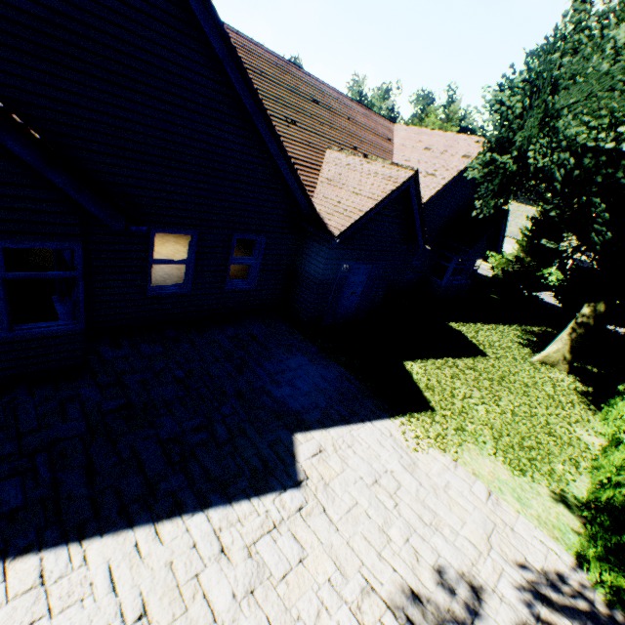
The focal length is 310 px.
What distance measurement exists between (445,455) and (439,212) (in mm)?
11831

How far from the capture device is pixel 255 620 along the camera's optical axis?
3.54m

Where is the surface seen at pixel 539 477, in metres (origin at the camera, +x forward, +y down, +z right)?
(6.86, 3.61, 4.99)

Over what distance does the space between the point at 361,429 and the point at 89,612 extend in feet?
16.1

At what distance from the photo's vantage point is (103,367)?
627cm

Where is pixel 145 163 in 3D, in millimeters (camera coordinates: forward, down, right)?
(6059, -2887, -3247)

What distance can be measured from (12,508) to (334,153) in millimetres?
11490

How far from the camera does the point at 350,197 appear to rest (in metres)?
9.02

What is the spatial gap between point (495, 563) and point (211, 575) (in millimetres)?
4309

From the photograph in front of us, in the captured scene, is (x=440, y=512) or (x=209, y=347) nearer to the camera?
(x=440, y=512)

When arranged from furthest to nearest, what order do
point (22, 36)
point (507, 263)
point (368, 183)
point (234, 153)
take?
1. point (507, 263)
2. point (368, 183)
3. point (234, 153)
4. point (22, 36)

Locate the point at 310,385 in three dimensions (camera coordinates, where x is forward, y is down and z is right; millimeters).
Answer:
(7590, 1767, -59)

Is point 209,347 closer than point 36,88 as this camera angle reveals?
No

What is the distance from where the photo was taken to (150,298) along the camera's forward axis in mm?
7461

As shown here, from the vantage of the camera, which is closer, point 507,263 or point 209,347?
point 209,347

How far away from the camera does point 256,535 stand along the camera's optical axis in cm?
432

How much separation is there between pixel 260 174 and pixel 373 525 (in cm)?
771

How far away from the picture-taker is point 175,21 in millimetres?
5355

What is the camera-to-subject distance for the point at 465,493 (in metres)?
5.96

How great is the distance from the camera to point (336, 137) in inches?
476

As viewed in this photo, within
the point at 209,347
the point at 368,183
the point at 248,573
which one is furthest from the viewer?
the point at 368,183

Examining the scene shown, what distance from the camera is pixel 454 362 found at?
10.8m

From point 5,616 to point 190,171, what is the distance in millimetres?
7017
